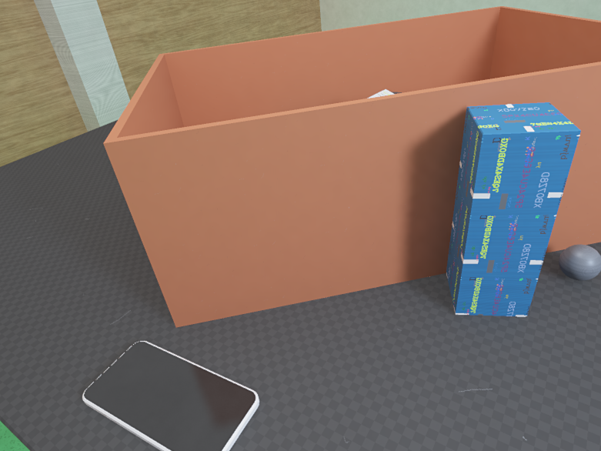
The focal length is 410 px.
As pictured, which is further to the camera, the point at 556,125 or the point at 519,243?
the point at 519,243

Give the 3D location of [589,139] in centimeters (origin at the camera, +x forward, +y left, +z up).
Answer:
(41.8, -29.8, 8.8)

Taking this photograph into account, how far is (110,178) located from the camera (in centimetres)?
81.6

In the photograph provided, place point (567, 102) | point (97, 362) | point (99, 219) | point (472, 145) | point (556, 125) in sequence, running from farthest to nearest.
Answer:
point (99, 219)
point (97, 362)
point (567, 102)
point (472, 145)
point (556, 125)

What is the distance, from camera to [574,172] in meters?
0.438

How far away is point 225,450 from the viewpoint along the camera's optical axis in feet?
1.081

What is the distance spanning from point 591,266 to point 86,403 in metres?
0.524

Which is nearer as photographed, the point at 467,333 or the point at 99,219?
the point at 467,333

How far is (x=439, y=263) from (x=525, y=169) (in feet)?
0.563

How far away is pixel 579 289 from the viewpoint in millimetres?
442

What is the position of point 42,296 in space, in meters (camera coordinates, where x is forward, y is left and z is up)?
(0.528, 0.333, -0.092)

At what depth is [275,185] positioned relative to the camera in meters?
0.384

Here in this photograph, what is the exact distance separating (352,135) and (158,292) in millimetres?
313

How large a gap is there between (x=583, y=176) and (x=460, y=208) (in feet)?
0.525

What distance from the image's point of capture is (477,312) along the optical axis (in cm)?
42.4

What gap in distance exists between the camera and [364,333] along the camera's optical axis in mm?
423

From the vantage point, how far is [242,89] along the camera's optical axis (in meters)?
0.712
